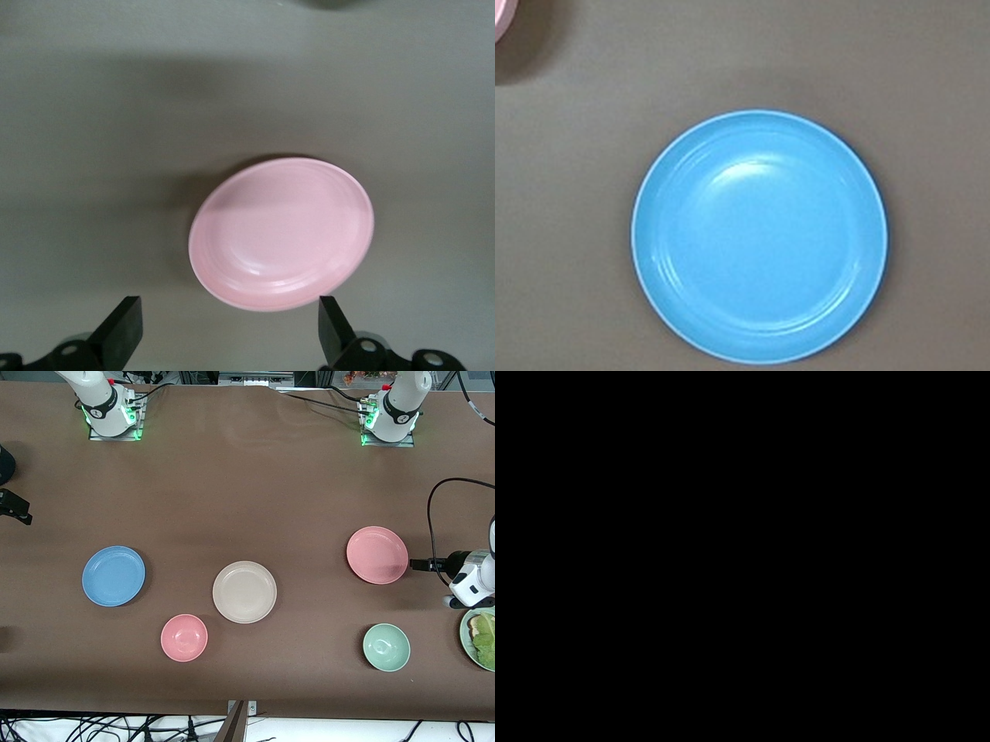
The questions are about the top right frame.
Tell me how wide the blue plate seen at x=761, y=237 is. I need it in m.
around 0.201m

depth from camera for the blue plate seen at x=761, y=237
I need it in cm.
around 55.7cm

